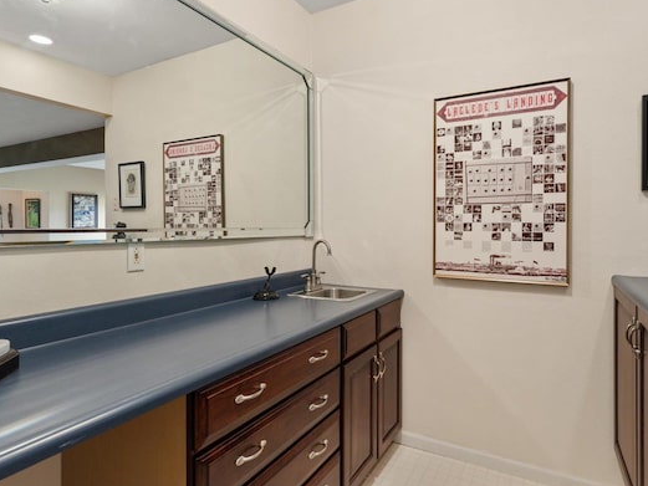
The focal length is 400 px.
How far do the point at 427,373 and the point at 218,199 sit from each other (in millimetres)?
1469

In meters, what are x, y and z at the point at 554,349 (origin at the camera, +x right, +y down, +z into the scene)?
(1.11, 0.51, 1.92)

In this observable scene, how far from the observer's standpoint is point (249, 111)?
7.14ft

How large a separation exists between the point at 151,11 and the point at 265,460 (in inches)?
68.2

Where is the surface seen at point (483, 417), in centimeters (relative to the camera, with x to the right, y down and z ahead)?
(83, 90, 209)

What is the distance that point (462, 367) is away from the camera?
2.14m

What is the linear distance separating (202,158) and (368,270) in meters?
1.14

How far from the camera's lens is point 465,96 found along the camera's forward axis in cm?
208

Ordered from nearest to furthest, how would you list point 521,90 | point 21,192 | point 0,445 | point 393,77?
1. point 0,445
2. point 21,192
3. point 521,90
4. point 393,77

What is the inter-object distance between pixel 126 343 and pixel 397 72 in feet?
6.40

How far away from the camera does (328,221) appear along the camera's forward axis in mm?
2564

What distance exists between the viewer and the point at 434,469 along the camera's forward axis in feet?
6.82

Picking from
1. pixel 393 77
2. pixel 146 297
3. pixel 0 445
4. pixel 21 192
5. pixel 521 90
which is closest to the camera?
pixel 0 445

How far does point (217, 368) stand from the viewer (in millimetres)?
1065

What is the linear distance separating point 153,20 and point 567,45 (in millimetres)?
1852

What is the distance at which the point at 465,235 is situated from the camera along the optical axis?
2090 millimetres

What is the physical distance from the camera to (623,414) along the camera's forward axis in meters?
1.65

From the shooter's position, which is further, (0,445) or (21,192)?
(21,192)

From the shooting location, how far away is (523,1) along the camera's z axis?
194cm

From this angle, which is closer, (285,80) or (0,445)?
(0,445)

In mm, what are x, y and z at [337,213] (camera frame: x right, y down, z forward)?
(88, -189, 2527)

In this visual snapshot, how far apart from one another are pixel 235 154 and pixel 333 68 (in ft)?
3.09

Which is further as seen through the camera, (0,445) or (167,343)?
(167,343)
